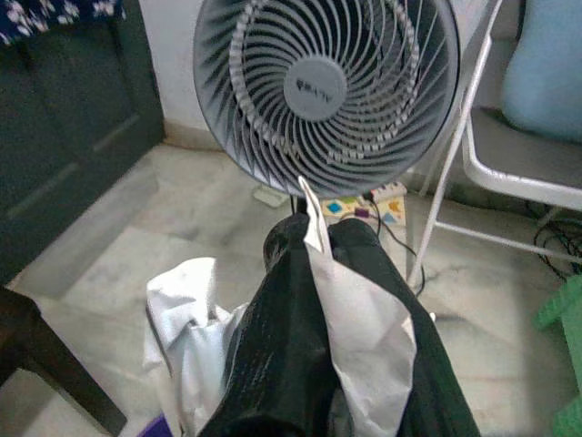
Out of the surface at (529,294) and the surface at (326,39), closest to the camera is the surface at (326,39).
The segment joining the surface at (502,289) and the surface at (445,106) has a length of 32.0 inches.
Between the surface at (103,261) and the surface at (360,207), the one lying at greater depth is the surface at (360,207).
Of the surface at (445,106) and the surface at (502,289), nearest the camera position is the surface at (445,106).
